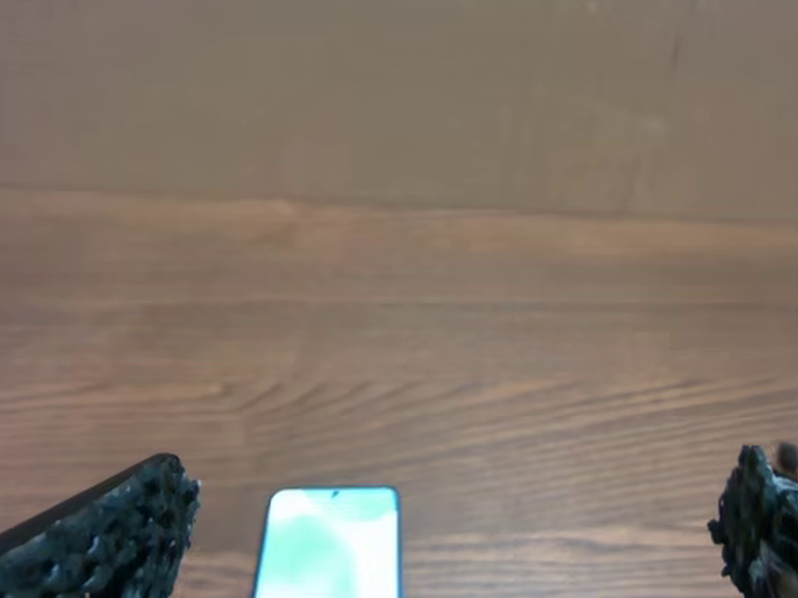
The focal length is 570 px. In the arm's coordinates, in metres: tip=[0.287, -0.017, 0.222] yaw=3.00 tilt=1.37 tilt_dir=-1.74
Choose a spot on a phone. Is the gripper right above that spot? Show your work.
Phone: pixel (330, 539)
Going straight down, the gripper lands: below the image
Gap right in the image ≈ -0.042 m
Gap up in the image ≈ 0.104 m
Image right, in the arm's axes = (cos(yaw), sin(yaw)) = (cos(3.00), sin(3.00)) = (-0.990, 0.141)
Image up, in the arm's axes = (-sin(yaw), cos(yaw)) = (-0.141, -0.990)
Move = gap right * image right + gap up * image up = -0.042 * (-0.990, 0.141) + 0.104 * (-0.141, -0.990) = (0.027, -0.109) m
Target = tip + move = (0.287, -0.017) + (0.027, -0.109) = (0.314, -0.126) m
Distance to move = sqrt(0.027^2 + (-0.109)^2) = 0.112 m
Lined up (within 0.02 m)? 0.112 >= 0.02, so no
